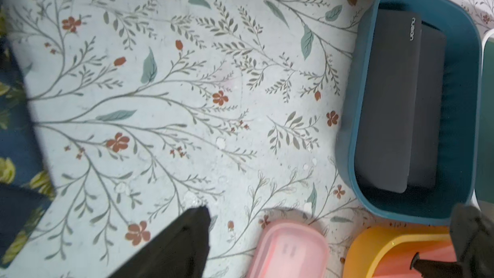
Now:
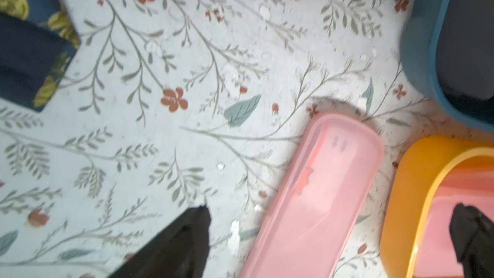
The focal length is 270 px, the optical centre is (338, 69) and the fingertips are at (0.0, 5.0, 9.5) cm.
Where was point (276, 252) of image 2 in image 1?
out of view
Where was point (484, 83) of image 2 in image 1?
[398, 179]
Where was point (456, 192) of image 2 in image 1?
out of view
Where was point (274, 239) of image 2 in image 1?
out of view
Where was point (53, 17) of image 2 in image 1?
[36, 177]
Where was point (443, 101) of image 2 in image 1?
[363, 199]
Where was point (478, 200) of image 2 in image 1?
out of view
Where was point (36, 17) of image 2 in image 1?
[20, 179]
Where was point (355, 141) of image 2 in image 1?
[303, 245]
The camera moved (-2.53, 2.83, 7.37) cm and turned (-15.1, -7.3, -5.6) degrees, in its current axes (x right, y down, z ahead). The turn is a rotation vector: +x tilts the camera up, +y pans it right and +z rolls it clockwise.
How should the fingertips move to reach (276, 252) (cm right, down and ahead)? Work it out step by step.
In image 1: out of view, so can't triangulate
Depth ≈ 22.5 cm
Right of the camera ≈ -5.2 cm
Down from the camera ≈ 14.4 cm
From the fingertips = (right, down, depth) − fingertips = (-5.2, 14.4, 22.5) − (0.0, 5.0, 9.5) = (-5.2, 9.4, 13.0) cm
Between the fingers? no
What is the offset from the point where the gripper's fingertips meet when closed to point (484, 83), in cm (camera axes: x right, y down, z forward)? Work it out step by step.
In image 1: (398, 179)
Lens distortion: small
With the camera's turn undone = (398, 179) rotated by (15.1, 7.3, 5.6) degrees = (422, 111)
Disparity in x = 422 − 484 = -62 px
Pixels from centre = 422 − 338 = 84 px
Depth = (focal length × move right − pixels from centre × move ahead) ÷ disparity = (270 × (-2.53) − 84 × 7.37) ÷ (-62) = (-683.1 − 619.08) ÷ (-62) = -1302.18 ÷ (-62) = 21.0 cm
Right of the camera ≈ 11.5 cm
Down from the camera ≈ 1.0 cm
From the fingertips = (right, down, depth) − fingertips = (11.5, 1.0, 21.0) − (0.0, 5.0, 9.5) = (11.5, -4.0, 11.5) cm
Between the fingers? no
